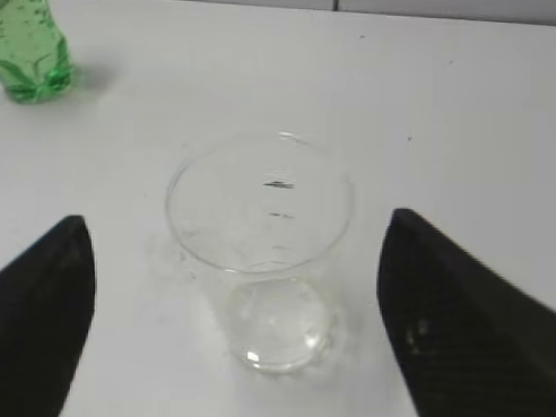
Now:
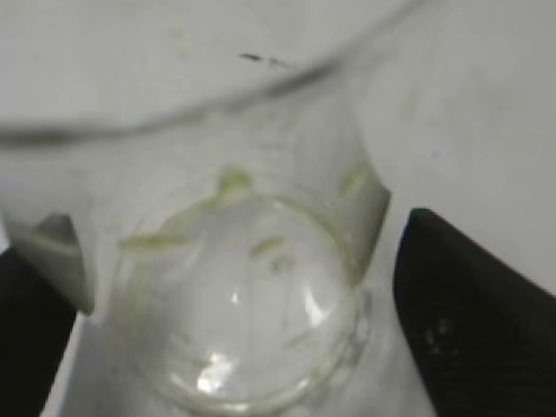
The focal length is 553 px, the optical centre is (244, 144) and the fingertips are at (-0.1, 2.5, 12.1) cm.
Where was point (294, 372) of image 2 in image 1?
[305, 351]
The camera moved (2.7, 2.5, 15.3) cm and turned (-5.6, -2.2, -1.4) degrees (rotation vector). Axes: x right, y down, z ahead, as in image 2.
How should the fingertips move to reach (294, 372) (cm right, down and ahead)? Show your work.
Match in image 1: (305, 351)
Lens distortion: small
With the camera's turn undone = (305, 351) rotated by (5.6, 2.2, 1.4) degrees = (320, 294)
Parallax in y = 294 - 372 = -78 px
Pixels from centre = 294 - 144 = 150 px
Depth = (focal length × move down - pixels from centre × move ahead) / parallax = (553 × 2.5 - 150 × 15.3) / (-78) = (1382.5 - 2295) / (-78) = -912.5 / (-78) = 11.7 cm
Right of the camera = (x - centre x) × depth / focal length = (294 - 244) × 11.7 / 553 = 1.1 cm
Down from the camera = (y - centre y) × depth / focal length = (372 - 144) × 11.7 / 553 = 4.8 cm
Offset = (right, down, depth) - fingertips = (1.1, 4.8, 11.7) - (-0.1, 2.5, 12.1) = (1.2, 2.3, -0.4) cm
Would closing now pinch that exact spot? no
